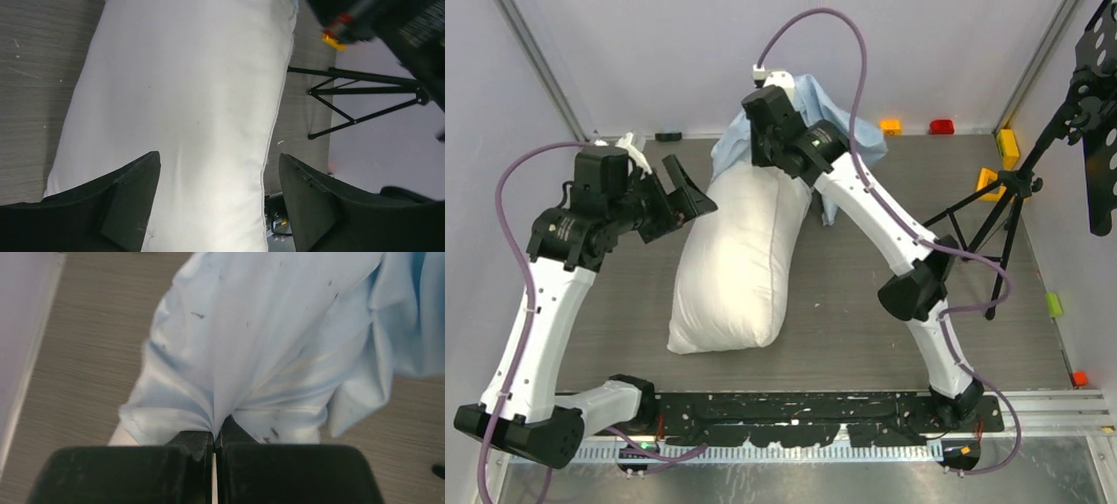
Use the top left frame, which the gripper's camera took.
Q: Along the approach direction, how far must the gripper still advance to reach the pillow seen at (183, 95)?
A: 67 mm
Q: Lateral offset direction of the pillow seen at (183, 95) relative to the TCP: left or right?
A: left
